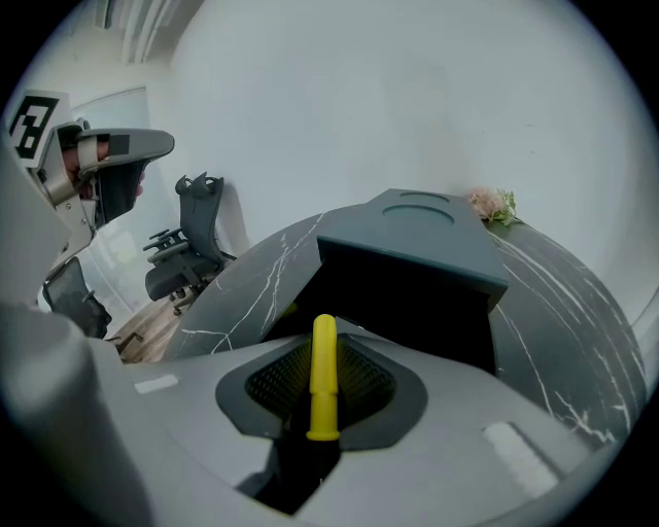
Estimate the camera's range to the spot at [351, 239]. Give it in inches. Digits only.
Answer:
5.0
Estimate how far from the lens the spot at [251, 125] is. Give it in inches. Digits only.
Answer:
22.2
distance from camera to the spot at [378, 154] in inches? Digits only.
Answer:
17.0
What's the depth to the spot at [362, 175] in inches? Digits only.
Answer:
19.6
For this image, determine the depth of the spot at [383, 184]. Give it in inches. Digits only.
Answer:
18.9
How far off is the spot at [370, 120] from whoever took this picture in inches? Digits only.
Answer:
14.9
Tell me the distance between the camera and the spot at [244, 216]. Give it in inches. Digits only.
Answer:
38.9
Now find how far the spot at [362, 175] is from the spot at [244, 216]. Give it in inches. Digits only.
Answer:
33.9
